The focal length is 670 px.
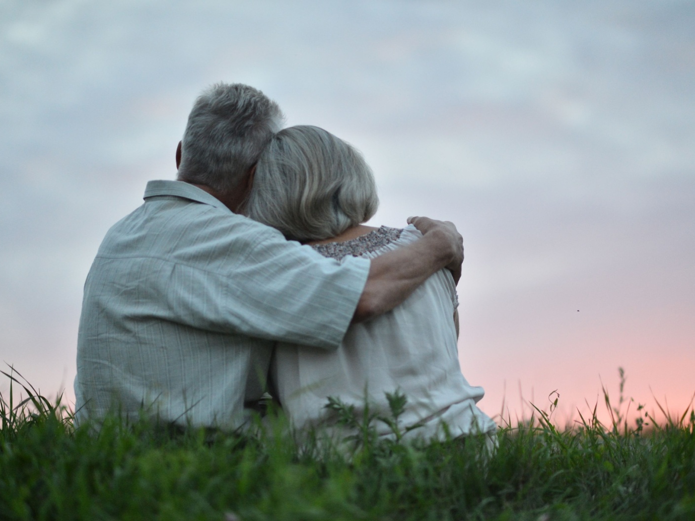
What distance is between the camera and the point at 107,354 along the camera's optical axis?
282cm

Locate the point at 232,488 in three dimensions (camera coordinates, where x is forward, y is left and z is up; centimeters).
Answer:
(181, 31, -61)

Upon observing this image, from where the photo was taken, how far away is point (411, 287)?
8.98 ft

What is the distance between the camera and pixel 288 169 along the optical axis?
3.11 metres

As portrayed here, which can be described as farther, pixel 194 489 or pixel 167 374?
pixel 167 374

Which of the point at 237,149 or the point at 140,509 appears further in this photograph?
the point at 237,149

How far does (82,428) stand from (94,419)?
1.56 feet

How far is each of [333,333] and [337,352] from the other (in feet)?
0.61

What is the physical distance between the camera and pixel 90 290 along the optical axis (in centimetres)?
289

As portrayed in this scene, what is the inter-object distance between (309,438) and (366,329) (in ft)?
1.85

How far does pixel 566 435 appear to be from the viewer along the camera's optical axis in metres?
3.14

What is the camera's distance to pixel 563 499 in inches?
95.6

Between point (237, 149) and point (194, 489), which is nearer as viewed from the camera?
point (194, 489)

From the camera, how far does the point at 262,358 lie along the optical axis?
2.76 meters

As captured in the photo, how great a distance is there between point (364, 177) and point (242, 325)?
3.44 feet

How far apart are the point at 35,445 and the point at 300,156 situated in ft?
5.39

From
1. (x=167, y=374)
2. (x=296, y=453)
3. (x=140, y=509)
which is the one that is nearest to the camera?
(x=140, y=509)

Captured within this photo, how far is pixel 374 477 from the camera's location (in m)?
2.04

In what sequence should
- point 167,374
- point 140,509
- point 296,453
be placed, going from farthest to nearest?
point 167,374 → point 296,453 → point 140,509

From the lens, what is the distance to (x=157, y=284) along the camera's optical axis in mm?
2722

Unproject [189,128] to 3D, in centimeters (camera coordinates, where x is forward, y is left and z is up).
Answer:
(329, 77, 64)

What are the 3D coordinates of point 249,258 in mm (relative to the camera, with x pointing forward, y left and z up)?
(2613, 378, 7)

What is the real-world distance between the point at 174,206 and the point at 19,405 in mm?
1157
